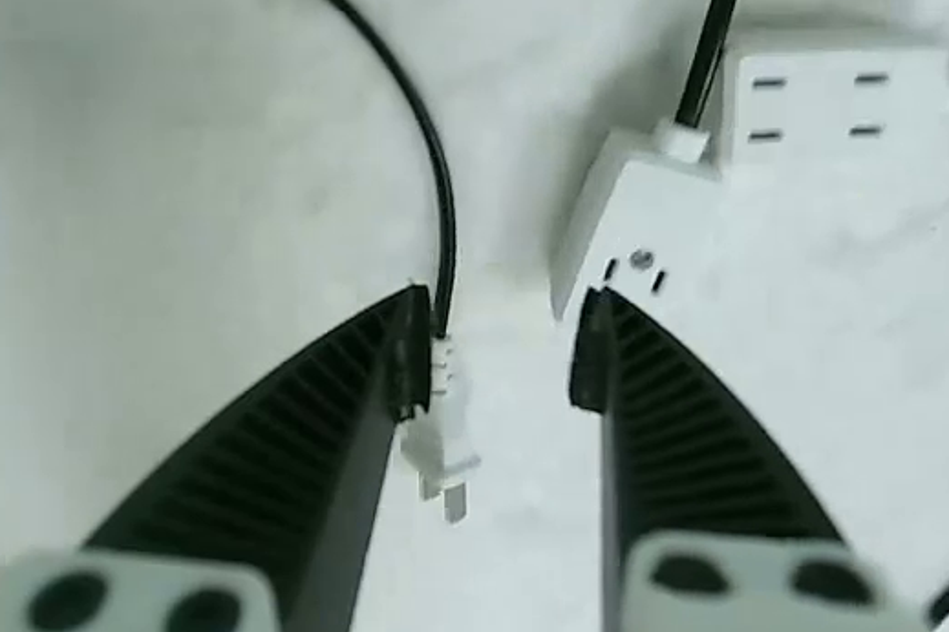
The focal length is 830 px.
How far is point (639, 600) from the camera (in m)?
0.073
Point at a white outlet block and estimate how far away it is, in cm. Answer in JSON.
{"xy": [805, 95], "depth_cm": 17.9}
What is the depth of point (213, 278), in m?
0.218
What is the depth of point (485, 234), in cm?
21.3
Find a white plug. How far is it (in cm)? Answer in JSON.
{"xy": [434, 444], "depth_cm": 24.0}
